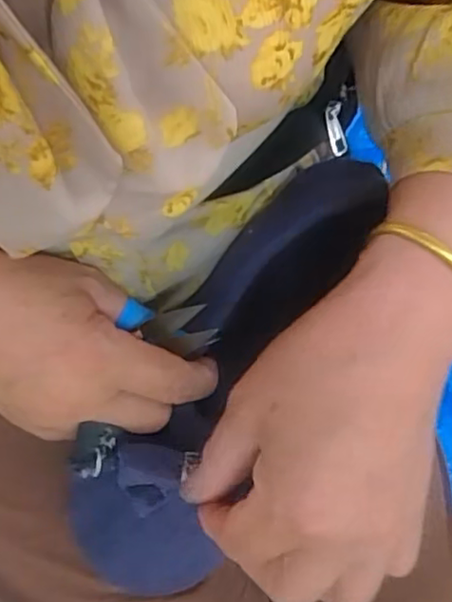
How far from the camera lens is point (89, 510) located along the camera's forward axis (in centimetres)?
30.4

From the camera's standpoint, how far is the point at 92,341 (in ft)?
0.86

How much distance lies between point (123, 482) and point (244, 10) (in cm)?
21.3

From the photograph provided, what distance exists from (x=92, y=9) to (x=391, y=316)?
0.14m

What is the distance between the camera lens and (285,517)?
0.21 m

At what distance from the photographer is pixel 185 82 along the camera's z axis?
207mm

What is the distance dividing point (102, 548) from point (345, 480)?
14.2 cm

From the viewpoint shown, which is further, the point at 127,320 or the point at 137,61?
the point at 127,320

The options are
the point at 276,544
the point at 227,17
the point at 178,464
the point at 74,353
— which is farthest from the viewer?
the point at 178,464

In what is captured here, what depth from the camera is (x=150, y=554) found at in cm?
29.7

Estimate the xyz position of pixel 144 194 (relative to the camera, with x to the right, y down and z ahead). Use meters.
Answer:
(-0.030, -0.040, 0.230)

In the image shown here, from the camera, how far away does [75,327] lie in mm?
263

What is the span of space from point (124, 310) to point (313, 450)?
12.3cm

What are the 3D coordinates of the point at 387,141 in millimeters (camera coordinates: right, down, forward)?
(73, -72, 281)

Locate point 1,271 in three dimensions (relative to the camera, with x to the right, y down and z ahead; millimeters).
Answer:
(-98, -13, 268)

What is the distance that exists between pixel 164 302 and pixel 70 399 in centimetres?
9.0

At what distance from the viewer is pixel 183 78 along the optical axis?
206 mm

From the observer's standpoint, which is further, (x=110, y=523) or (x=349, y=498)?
(x=110, y=523)

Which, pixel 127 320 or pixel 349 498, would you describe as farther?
pixel 127 320

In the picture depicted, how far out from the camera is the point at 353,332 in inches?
8.72

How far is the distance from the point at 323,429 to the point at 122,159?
0.381 ft

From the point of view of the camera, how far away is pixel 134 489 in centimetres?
29.7

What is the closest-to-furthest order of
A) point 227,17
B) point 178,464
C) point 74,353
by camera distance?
point 227,17 → point 74,353 → point 178,464
